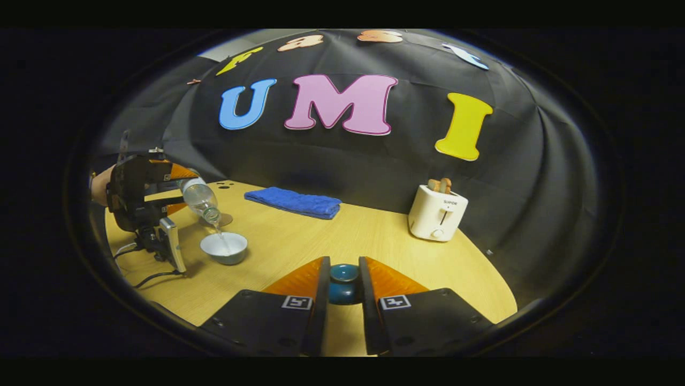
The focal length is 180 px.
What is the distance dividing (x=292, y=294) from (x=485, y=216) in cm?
79.1

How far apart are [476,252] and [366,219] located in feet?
1.270

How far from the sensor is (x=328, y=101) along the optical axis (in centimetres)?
53.0

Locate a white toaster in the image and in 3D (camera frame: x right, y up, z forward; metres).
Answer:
(438, 212), at (0.255, -0.045, 0.411)

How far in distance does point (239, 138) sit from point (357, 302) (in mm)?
865

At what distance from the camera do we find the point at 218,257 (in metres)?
0.215

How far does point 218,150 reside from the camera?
72.9 cm

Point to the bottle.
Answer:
(200, 199)

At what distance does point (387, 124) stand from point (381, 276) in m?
0.550

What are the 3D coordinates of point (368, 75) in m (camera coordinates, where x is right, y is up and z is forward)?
(0.093, 0.502, 0.470)

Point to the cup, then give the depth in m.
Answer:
[224,248], 0.248 m

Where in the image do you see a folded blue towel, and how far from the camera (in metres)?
(293, 202), 0.587 metres

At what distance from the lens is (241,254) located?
0.778 ft

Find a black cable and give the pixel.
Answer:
[154,275]

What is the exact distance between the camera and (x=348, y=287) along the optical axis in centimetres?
11.0

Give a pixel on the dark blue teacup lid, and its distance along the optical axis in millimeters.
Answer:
[343, 283], 112 millimeters

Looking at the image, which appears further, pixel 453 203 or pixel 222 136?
pixel 222 136

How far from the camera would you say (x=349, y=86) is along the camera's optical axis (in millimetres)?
498

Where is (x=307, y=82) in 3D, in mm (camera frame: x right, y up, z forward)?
(-141, 516, 521)

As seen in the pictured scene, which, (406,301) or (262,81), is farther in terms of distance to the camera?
(262,81)

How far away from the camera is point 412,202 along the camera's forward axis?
2.036 ft

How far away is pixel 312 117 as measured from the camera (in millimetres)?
564

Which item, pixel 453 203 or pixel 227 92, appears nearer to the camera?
pixel 453 203
